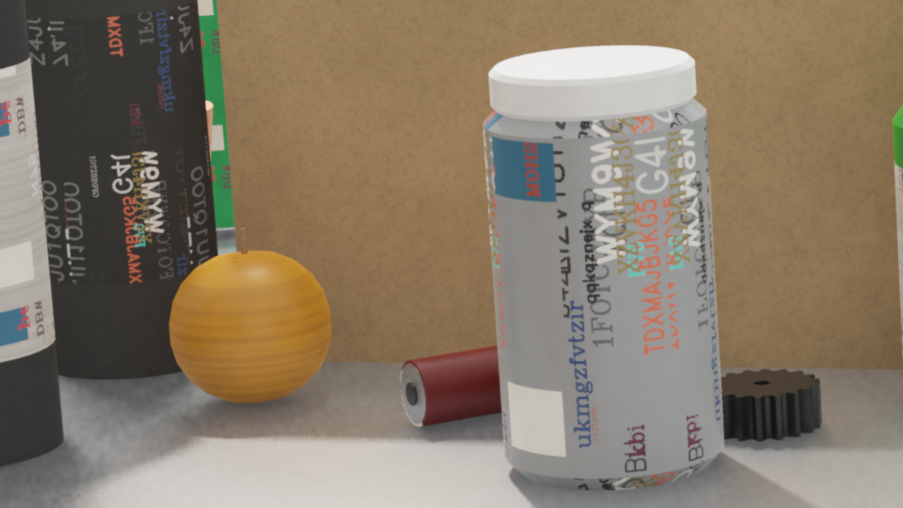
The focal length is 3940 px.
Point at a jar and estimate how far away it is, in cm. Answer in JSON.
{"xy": [603, 267], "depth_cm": 137.7}
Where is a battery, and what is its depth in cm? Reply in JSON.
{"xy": [451, 386], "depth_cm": 149.7}
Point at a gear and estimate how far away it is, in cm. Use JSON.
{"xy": [770, 404], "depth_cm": 145.2}
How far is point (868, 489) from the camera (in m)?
1.379
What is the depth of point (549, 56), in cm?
142.1
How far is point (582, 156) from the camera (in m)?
1.369
